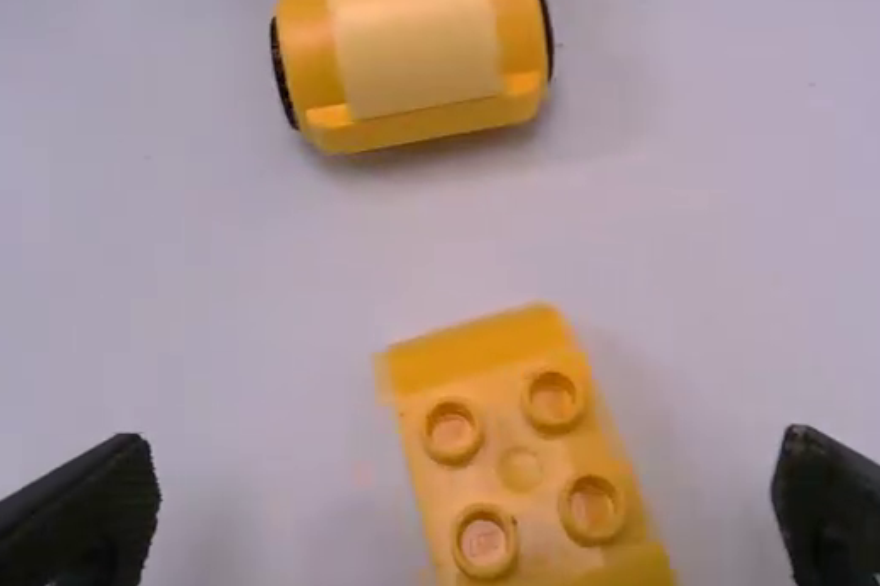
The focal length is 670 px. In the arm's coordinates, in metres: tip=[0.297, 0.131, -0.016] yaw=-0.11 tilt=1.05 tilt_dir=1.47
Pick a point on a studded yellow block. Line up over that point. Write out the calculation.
Studded yellow block: at (536, 525)
Where the gripper would land: (463, 468)
Error right in the picture ~ 0.010 m
Error up in the picture ~ -0.007 m
Picture right, in the arm's axes = (cos(yaw), sin(yaw)) = (cos(-0.11), sin(-0.11)) = (0.994, -0.110)
Picture up, in the arm's axes = (-sin(yaw), cos(yaw)) = (0.110, 0.994)
Move = error right * picture right + error up * picture up = 0.010 * (0.994, -0.110) + (-0.007) * (0.110, 0.994) = (0.009, -0.008) m
New position = tip + move = (0.297, 0.131) + (0.009, -0.008) = (0.306, 0.123) m
Distance to move = sqrt(0.009**2 + (-0.008)**2) = 0.012 m
Lined up to begin with (within 0.02 m)? 0.012 < 0.02, so yes
